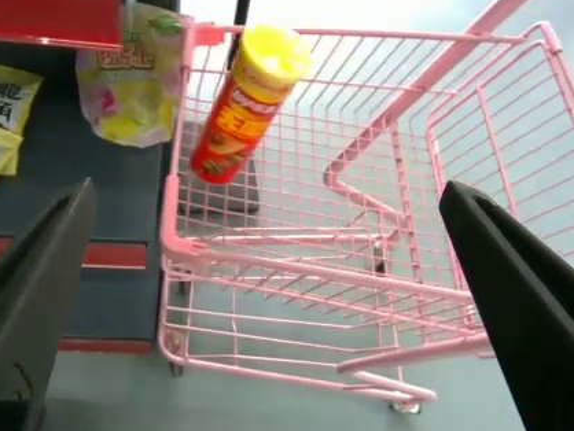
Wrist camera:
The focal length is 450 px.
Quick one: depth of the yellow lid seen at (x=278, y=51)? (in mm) approximately 411 mm
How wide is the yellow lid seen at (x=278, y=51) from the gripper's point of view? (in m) approximately 0.064 m
